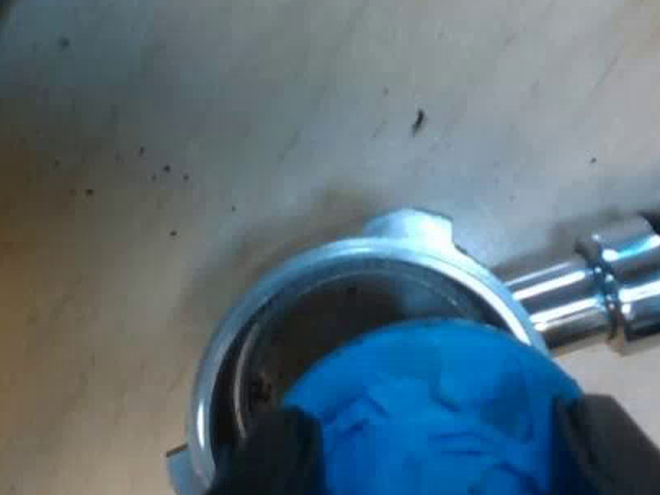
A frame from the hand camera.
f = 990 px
closer to viewer the spot at x=450, y=392 vs the spot at x=293, y=219	the spot at x=450, y=392
larger camera distance the spot at x=156, y=61 or the spot at x=309, y=298	the spot at x=156, y=61
farther target (the spot at x=370, y=72, the spot at x=268, y=490)	the spot at x=370, y=72
direct distance the spot at x=268, y=490–the spot at x=309, y=298	3.0 inches
the spot at x=399, y=196 distance from viewpoint	8.0 inches
the spot at x=156, y=61–the spot at x=450, y=392 distance	4.1 inches
range the spot at x=370, y=72 to the spot at x=293, y=219	1.3 inches
